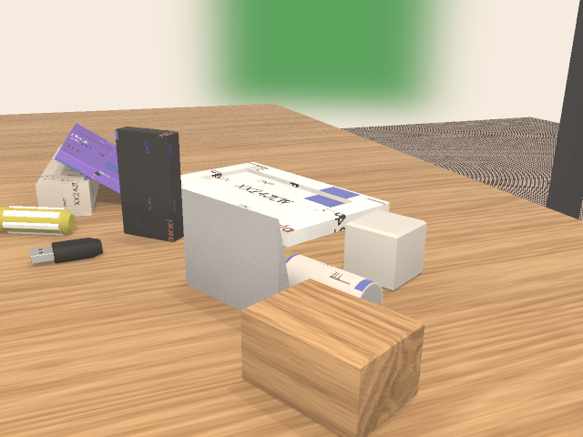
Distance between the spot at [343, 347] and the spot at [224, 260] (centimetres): 10.3
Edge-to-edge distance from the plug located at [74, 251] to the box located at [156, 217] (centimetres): 2.9
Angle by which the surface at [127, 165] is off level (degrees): 90
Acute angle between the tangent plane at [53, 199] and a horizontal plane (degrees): 90
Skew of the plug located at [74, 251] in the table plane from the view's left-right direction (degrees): 26
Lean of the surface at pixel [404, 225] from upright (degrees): 88
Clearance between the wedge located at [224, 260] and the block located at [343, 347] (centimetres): 1.7
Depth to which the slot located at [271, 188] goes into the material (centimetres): 0.3
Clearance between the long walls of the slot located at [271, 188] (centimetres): 4.8
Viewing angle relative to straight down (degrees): 71
